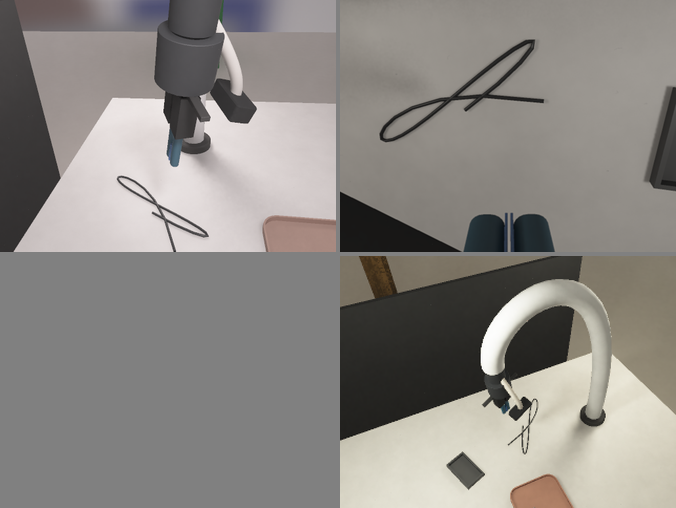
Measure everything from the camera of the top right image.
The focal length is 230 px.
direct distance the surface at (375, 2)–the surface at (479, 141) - 20cm.
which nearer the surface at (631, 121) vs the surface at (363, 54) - The surface at (631, 121).
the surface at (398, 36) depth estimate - 28cm.
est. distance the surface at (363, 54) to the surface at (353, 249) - 52cm.
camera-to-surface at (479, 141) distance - 30cm.
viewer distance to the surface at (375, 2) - 27cm.
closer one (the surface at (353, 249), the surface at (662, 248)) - The surface at (662, 248).
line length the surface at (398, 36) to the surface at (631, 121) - 28cm.
